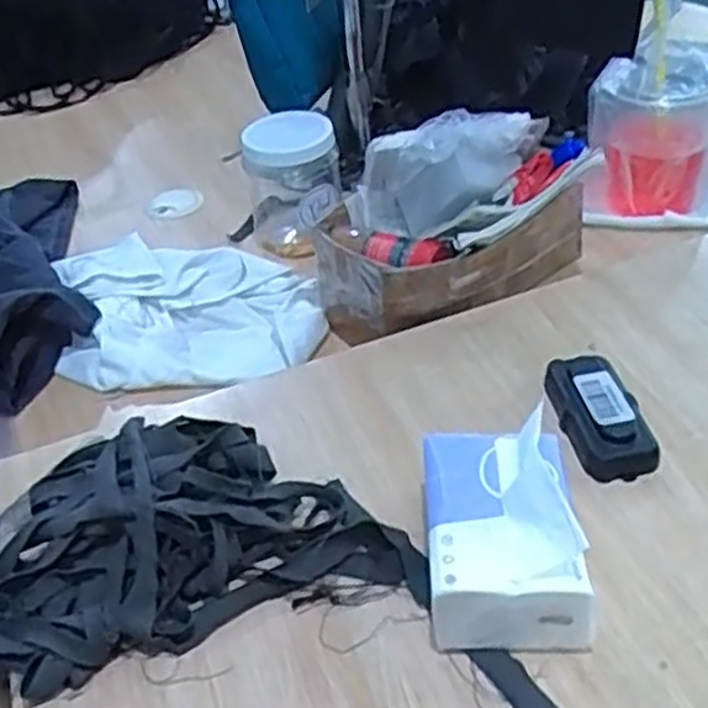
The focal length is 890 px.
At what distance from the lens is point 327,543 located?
562mm

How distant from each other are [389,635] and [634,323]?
1.116ft

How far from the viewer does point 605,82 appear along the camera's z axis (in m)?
0.843

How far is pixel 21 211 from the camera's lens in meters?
1.003

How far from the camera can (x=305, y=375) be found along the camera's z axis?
27.75 inches

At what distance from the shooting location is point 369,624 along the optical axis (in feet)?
1.748

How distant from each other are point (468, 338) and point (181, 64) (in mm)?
807

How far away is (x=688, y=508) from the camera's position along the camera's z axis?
1.918 ft

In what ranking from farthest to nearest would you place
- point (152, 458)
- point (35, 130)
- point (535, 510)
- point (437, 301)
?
point (35, 130) > point (437, 301) > point (152, 458) > point (535, 510)

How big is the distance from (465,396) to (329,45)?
47.6cm

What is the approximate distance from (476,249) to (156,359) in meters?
0.296

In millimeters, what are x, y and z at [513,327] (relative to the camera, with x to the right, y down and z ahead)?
(129, -22, 722)

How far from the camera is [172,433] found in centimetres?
57.8

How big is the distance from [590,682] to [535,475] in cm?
11.4

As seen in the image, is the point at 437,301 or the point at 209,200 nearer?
the point at 437,301

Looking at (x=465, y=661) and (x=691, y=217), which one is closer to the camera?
(x=465, y=661)

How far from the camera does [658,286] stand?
0.752 m

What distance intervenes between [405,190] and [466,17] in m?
0.277

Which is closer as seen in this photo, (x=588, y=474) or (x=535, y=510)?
(x=535, y=510)

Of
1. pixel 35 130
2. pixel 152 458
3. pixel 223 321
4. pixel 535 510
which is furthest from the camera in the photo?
pixel 35 130

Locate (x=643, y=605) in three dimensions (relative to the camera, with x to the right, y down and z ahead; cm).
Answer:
(16.6, 14.4, 52.7)

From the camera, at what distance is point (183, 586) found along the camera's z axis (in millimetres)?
544

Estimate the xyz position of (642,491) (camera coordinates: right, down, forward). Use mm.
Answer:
(189, 90, 596)
